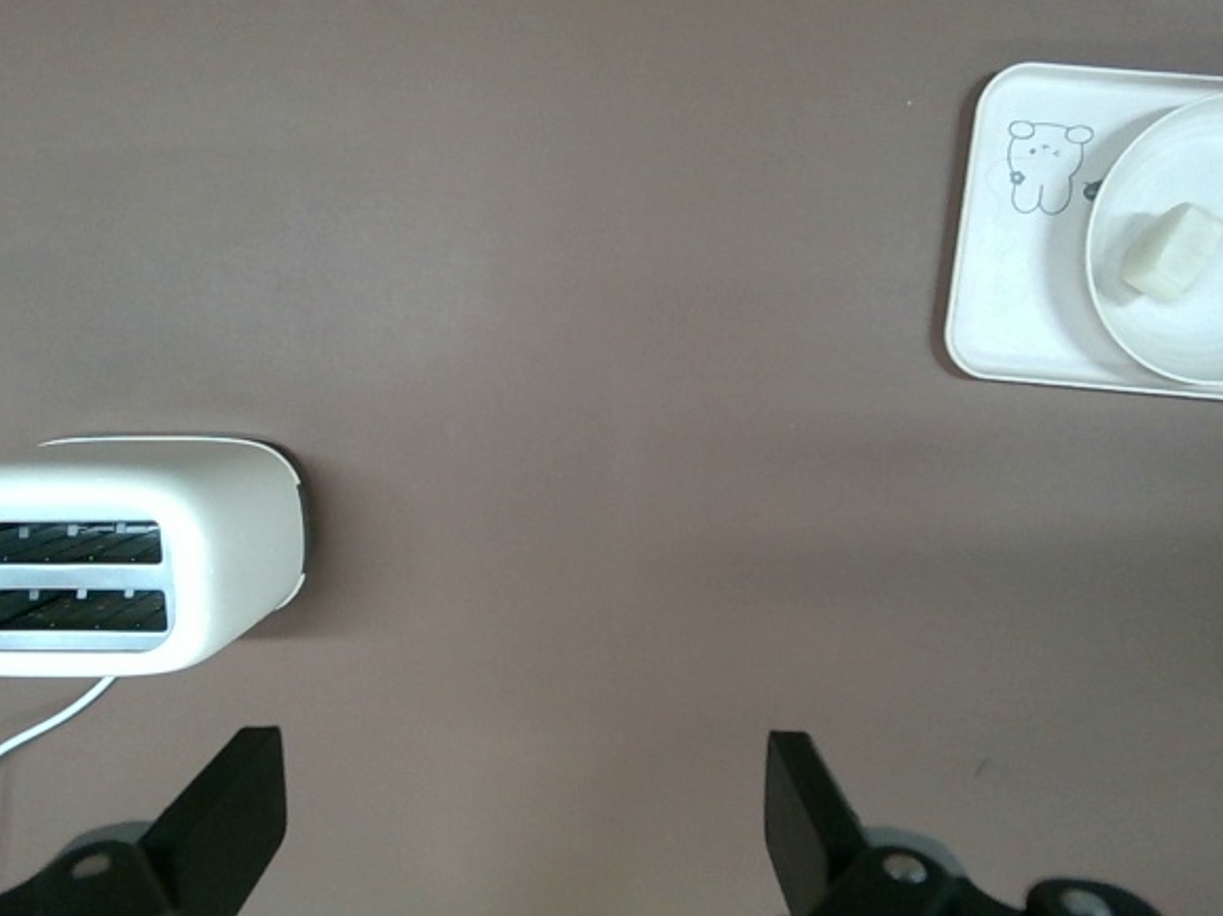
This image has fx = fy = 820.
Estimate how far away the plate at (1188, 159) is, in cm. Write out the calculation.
Real span: about 18.3 cm
Edge pixels: (1165, 115), (1165, 375)
Span in pixels = 375 - 115 = 260 px
Depth = focal length * real span / span in pixels = 820 * 18.3 / 260 = 57.7 cm
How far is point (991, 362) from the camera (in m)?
0.604
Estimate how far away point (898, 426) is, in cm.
61.5
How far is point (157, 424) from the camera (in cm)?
62.6
